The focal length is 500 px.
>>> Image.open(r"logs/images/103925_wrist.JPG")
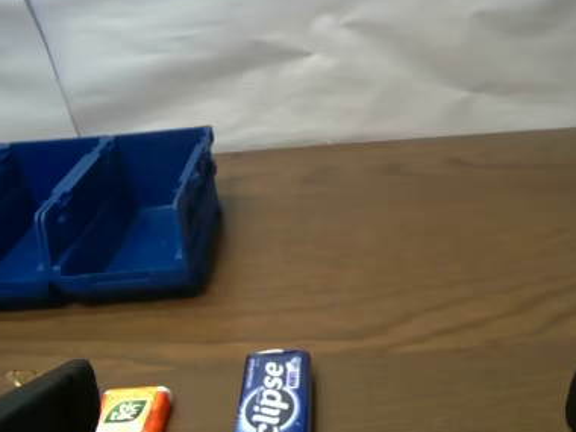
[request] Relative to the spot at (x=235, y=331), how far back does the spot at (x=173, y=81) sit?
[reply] 8.5 in
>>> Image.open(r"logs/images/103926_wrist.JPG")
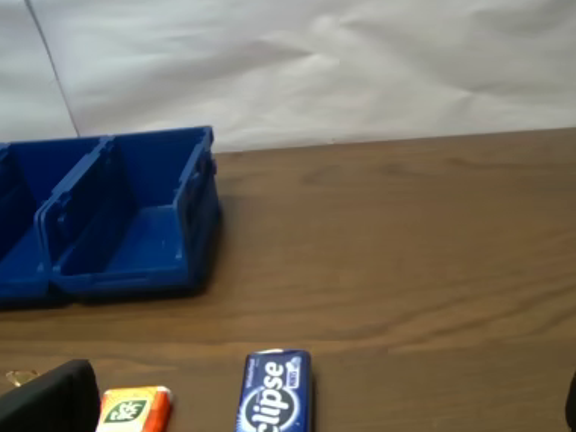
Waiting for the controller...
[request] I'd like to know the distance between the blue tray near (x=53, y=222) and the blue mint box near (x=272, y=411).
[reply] 8.4 in
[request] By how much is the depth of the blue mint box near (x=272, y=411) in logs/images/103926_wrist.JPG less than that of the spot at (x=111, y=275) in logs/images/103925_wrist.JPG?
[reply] 4.2 in
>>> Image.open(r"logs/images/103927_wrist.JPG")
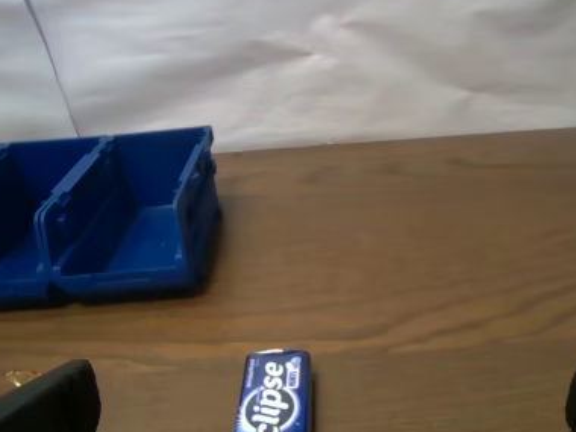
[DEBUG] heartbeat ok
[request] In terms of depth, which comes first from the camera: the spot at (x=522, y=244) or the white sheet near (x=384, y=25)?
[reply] The spot at (x=522, y=244)
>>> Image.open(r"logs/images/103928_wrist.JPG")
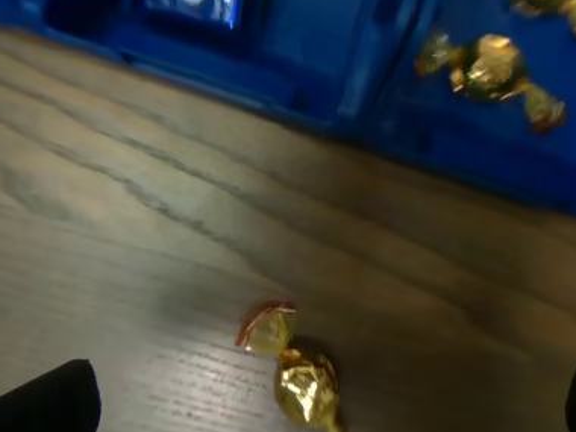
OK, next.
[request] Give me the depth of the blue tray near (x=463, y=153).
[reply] 6.3 in
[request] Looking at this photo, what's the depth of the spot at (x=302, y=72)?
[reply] 6.8 in
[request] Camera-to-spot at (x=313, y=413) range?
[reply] 6.7 in
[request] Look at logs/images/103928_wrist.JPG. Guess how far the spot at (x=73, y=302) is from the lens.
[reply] 7.2 in
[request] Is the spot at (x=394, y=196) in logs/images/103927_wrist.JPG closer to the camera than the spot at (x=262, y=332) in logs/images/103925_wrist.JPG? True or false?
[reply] False
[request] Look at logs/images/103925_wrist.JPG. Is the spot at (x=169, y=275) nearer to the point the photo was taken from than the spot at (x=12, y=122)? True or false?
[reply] True
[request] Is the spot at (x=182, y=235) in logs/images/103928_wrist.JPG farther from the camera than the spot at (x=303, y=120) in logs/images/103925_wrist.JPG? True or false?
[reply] False
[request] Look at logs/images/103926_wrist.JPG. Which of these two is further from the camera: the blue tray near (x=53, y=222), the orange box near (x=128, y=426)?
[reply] The blue tray
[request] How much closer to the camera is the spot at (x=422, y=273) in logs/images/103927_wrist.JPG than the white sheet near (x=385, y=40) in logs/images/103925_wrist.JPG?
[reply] 6.0 in
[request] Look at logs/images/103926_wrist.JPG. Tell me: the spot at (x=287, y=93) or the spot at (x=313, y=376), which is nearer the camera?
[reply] The spot at (x=313, y=376)
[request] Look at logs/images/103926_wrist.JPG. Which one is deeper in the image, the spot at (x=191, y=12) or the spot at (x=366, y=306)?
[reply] The spot at (x=191, y=12)
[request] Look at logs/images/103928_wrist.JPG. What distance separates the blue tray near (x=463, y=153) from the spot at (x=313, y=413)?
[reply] 4.0 in
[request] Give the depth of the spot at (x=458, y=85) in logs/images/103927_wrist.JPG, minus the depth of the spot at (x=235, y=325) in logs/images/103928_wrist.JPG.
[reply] 15.0 in
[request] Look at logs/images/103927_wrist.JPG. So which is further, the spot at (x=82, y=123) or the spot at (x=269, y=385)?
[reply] The spot at (x=82, y=123)
